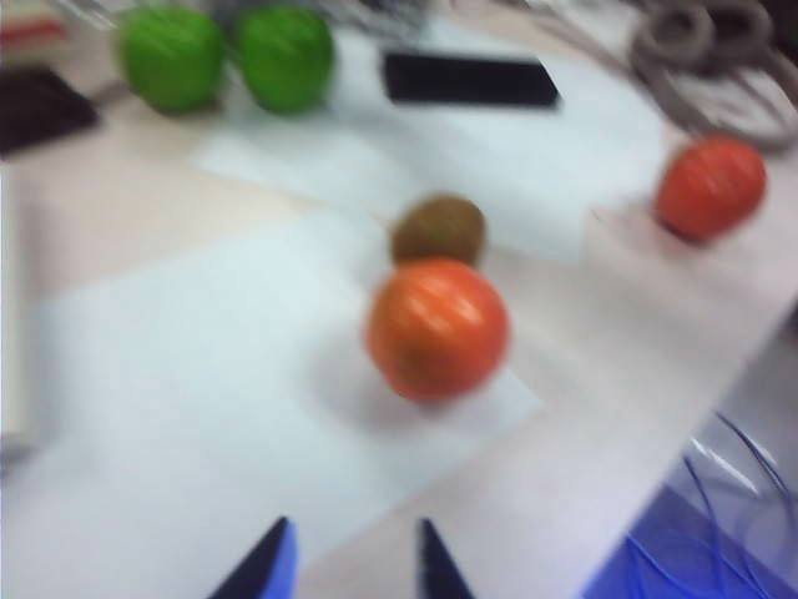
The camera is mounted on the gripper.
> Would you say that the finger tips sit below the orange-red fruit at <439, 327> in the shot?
Yes.
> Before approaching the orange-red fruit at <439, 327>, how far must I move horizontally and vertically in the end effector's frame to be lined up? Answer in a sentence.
Shift 0.8 inches to the right and 2.2 inches down.
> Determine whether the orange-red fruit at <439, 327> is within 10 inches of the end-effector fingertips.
yes
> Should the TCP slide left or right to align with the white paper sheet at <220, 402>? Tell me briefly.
Confirmed: left.
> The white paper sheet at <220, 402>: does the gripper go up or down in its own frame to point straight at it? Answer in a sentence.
Move down.
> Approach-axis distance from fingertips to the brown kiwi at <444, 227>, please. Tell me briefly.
About 10.1 inches.
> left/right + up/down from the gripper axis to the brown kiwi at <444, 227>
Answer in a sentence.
To line the gripper up with the brown kiwi at <444, 227> in its own frame, it should move 1.1 inches to the right and 1.9 inches down.
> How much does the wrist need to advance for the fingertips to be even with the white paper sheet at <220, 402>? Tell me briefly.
Approx. 6.8 inches.
